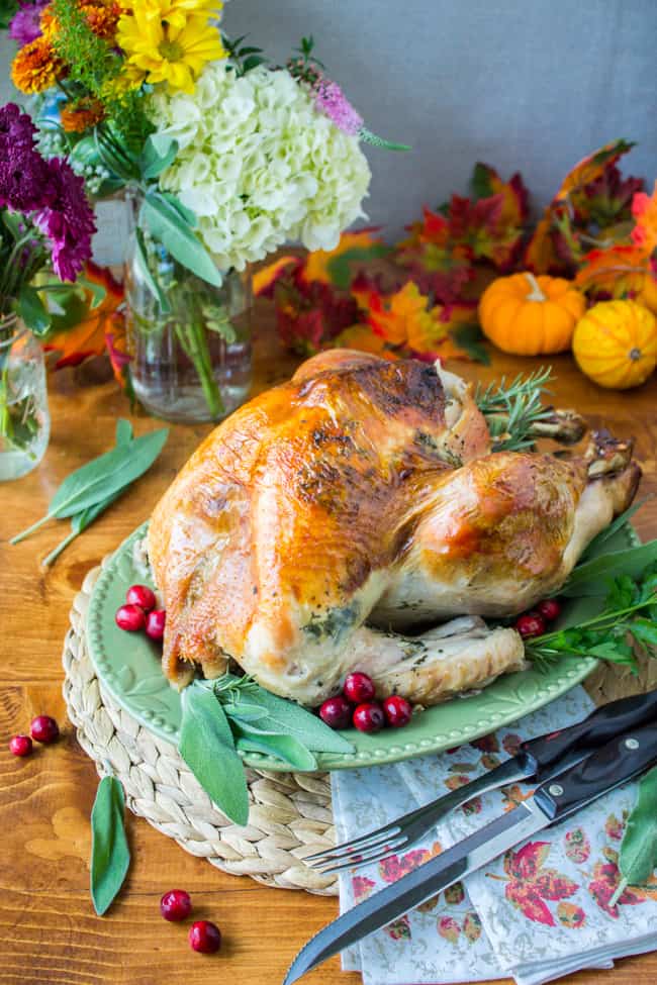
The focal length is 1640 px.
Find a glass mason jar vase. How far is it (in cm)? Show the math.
Location: (187, 338)
Edge pixels: (145, 237), (211, 419)
Apparent size = √((211 - 145)² + (419 - 237)²) = 194 px
True size ≈ 16.0 cm
Distance = focal length · true size / apparent size = 1640 · 16.0 / 194 = 135.3 cm
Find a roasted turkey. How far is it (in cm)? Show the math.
Location: (370, 535)
Edge pixels: (156, 572), (637, 483)
Apparent size = √((637 - 156)² + (572 - 483)²) = 489 px
True size ≈ 30.1 cm
Distance = focal length · true size / apparent size = 1640 · 30.1 / 489 = 100.9 cm
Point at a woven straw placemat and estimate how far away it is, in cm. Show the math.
Location: (269, 793)
Edge pixels: (87, 753), (649, 688)
Apparent size = √((649 - 87)² + (753 - 688)²) = 566 px
True size ≈ 34.4 cm
Distance = focal length · true size / apparent size = 1640 · 34.4 / 566 = 99.7 cm
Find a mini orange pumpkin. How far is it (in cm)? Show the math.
Location: (531, 313)
Edge pixels: (479, 314), (583, 312)
Apparent size = √((583 - 479)² + (314 - 312)²) = 104 px
True size ≈ 9.5 cm
Distance = focal length · true size / apparent size = 1640 · 9.5 / 104 = 149.8 cm
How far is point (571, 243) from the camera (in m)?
1.586
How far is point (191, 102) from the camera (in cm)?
118.8
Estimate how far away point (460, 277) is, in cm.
155.4
